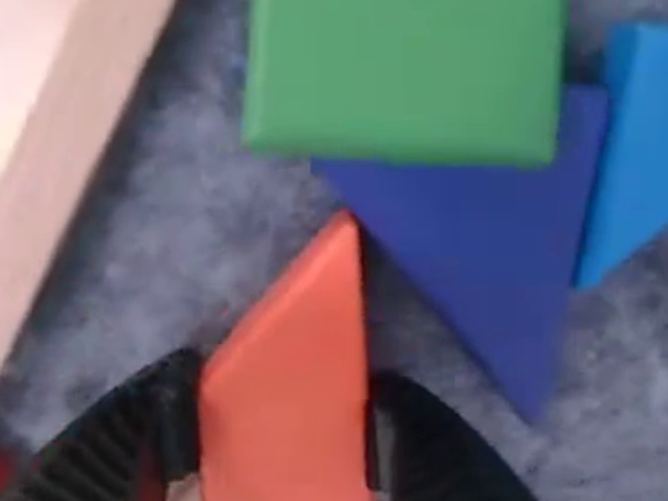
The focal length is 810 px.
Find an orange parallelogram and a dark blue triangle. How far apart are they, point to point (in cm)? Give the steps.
Orange parallelogram: at (289, 435), depth ≈ 11.6 cm
Dark blue triangle: at (496, 239), depth ≈ 11.0 cm
Difference across the image ≈ 4.0 cm
Depth difference = 11.6 - 11.0 = 0.6 cm
Straight-line distance = sqrt(difference across the image^2 + depth difference^2) = sqrt(4.0^2 + 0.6^2) = 4.0 cm
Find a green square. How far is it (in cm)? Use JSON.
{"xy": [407, 0], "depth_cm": 9.5}
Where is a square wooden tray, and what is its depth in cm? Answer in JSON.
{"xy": [73, 150], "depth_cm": 10.4}
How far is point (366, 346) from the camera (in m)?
0.123
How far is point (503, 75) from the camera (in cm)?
9.6
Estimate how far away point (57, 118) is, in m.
0.103
